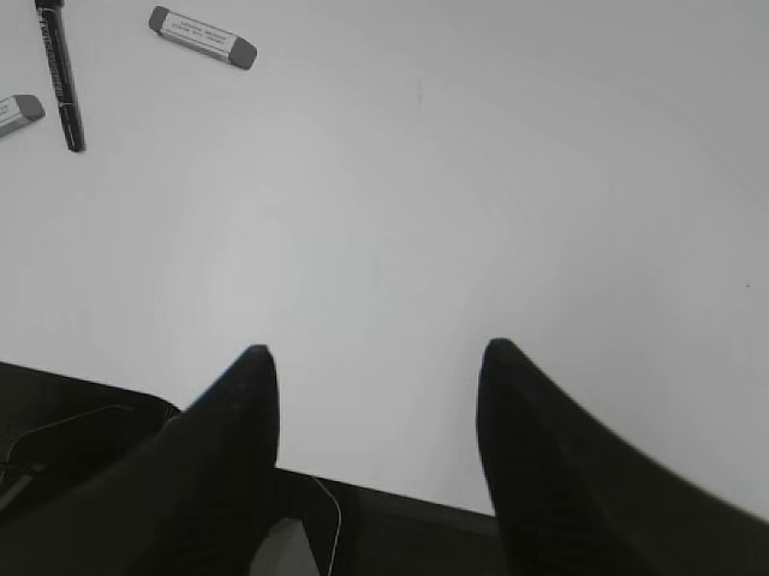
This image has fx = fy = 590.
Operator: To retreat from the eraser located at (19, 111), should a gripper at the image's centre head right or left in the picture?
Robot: Right
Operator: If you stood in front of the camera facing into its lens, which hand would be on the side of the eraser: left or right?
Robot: Right
